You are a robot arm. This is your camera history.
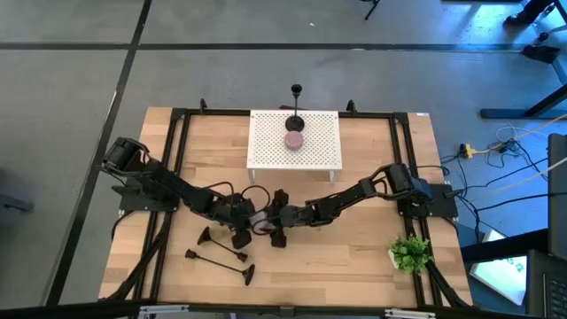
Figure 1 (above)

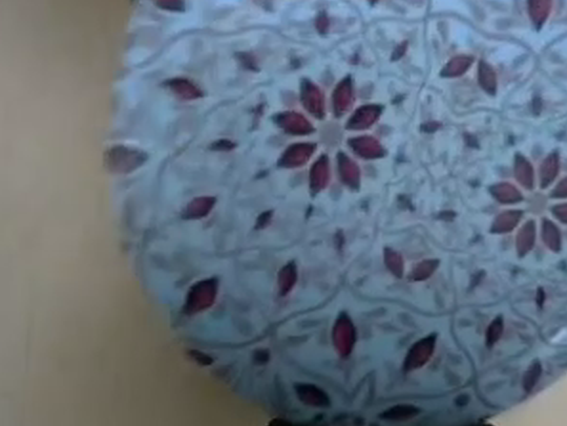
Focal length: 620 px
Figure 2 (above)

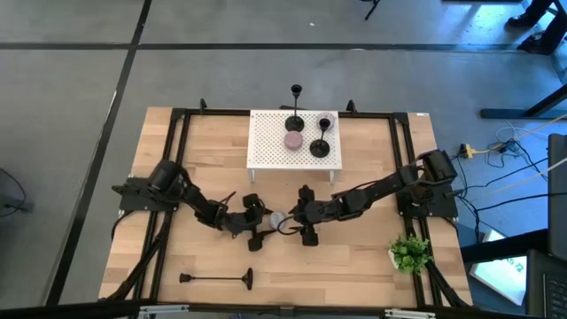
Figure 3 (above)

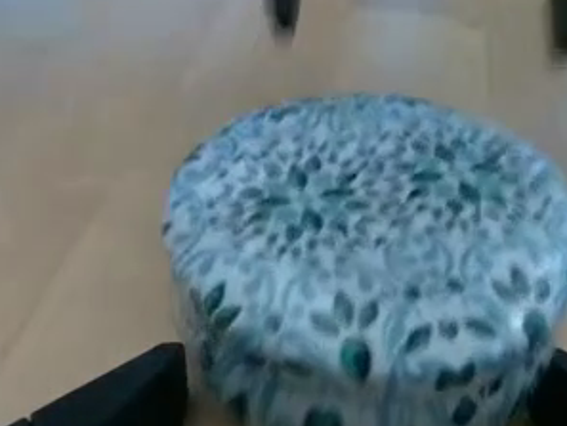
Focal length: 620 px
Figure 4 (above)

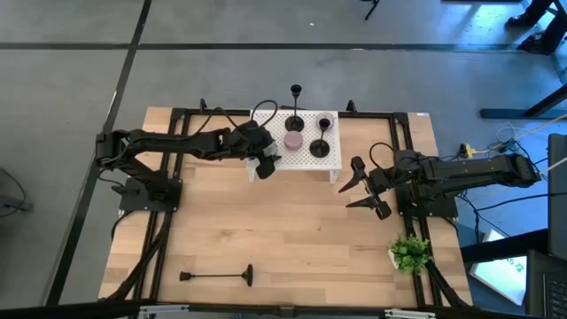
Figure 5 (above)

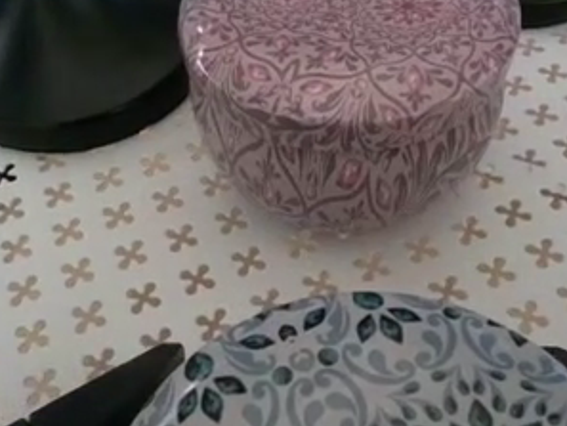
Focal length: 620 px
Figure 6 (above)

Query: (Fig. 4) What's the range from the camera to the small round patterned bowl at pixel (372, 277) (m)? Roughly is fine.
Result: 0.08 m
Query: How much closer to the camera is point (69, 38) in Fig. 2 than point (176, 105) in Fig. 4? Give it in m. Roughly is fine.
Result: 0.07 m
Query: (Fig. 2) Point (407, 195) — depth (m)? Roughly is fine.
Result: 0.07 m
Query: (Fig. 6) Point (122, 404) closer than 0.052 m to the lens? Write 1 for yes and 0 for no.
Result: 0
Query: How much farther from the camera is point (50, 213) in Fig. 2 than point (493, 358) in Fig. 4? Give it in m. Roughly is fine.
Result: 0.03 m
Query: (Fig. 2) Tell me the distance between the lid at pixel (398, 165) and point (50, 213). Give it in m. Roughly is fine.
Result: 0.07 m
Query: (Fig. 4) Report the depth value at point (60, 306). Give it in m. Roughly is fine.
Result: 0.13 m
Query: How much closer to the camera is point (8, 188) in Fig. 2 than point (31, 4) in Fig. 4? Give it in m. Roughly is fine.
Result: 0.14 m
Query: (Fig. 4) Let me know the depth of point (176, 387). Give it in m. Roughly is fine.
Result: 0.10 m
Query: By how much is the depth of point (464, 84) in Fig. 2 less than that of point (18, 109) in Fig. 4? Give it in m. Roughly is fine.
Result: 0.12 m
